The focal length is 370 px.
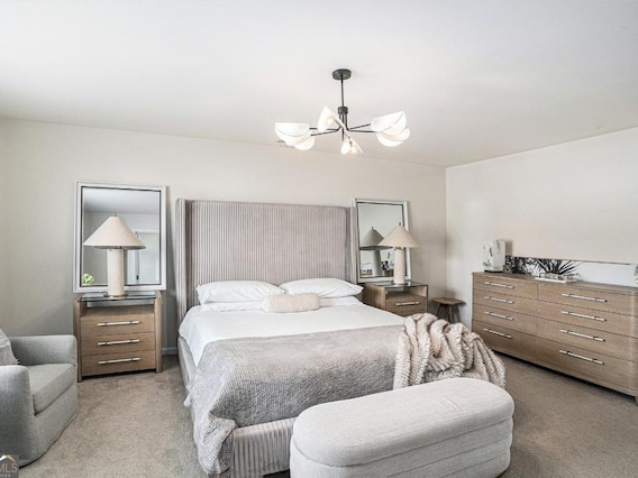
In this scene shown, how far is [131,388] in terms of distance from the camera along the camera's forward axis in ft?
10.3

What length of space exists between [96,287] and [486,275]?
4.27 meters

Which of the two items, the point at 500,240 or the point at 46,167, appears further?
the point at 500,240

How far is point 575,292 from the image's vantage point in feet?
11.4

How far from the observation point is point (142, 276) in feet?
12.5

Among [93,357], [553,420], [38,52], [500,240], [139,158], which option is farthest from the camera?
[500,240]

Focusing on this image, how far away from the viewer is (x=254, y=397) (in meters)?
1.95

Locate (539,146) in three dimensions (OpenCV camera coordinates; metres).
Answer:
(2.47, -1.04, 4.22)

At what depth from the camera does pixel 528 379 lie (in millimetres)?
3520

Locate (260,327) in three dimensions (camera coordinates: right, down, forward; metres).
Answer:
(-0.47, 0.70, 2.93)

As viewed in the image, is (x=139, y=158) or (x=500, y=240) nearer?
(x=139, y=158)

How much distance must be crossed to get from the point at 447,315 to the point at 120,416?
13.8ft

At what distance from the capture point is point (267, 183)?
442 centimetres

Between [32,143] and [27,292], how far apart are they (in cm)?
144

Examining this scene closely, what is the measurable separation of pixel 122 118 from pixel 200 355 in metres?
2.30

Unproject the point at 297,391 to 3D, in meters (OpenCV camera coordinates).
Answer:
(-0.12, 0.84, 2.04)

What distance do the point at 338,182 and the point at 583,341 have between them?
305cm

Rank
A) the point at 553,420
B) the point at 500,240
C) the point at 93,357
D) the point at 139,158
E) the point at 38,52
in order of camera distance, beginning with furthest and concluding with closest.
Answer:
the point at 500,240
the point at 139,158
the point at 93,357
the point at 553,420
the point at 38,52

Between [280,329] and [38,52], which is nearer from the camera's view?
[38,52]

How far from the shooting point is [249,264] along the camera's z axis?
4.15 m

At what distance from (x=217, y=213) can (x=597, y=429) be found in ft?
12.2

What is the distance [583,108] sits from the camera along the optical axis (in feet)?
9.96

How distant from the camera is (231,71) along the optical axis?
94.6 inches
